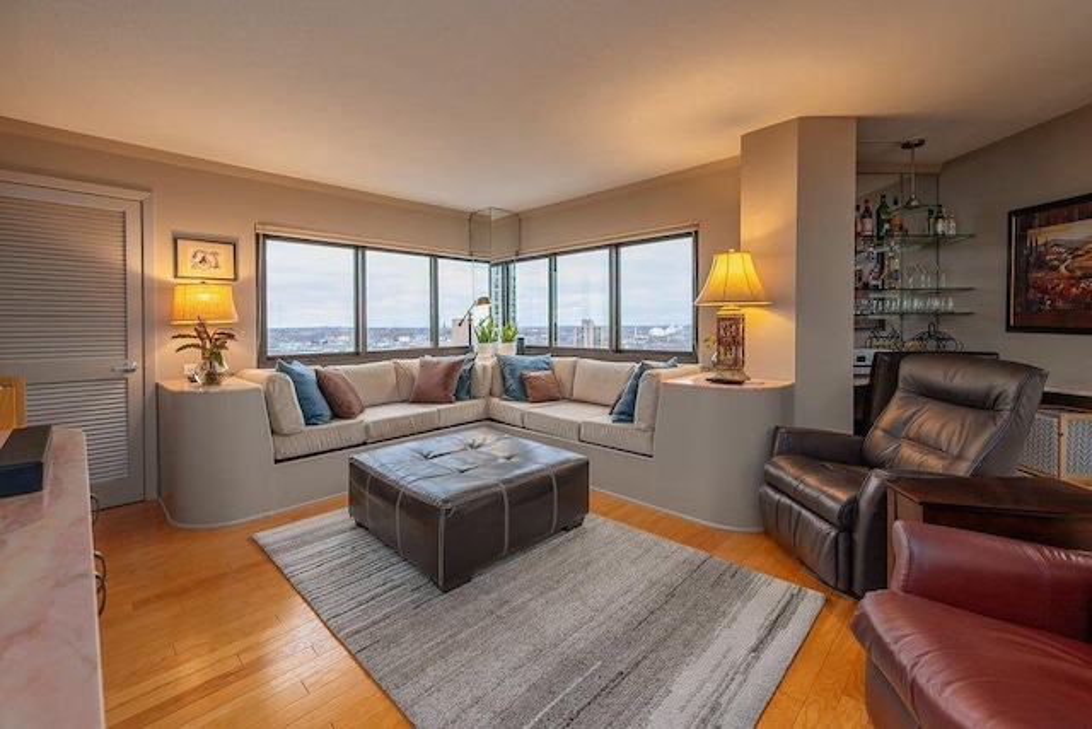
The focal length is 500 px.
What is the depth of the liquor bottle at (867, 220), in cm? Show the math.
Endpoints: (866, 198), (866, 236)
Physical size ≈ 27.9 cm
Apparent size = 236 − 198 = 38 px
Distance = focal length × physical size / apparent size = 500 × 27.9 / 38 = 367.1 cm
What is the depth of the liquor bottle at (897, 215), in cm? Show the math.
Endpoints: (895, 196), (897, 235)
Physical size ≈ 28.0 cm
Apparent size = √((897 − 895)² + (235 − 196)²) = 39 px
Distance = focal length × physical size / apparent size = 500 × 28.0 / 39 = 359.0 cm
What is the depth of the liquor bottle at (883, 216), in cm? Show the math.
Endpoints: (883, 194), (883, 237)
Physical size ≈ 31.5 cm
Apparent size = 237 − 194 = 43 px
Distance = focal length × physical size / apparent size = 500 × 31.5 / 43 = 366.3 cm
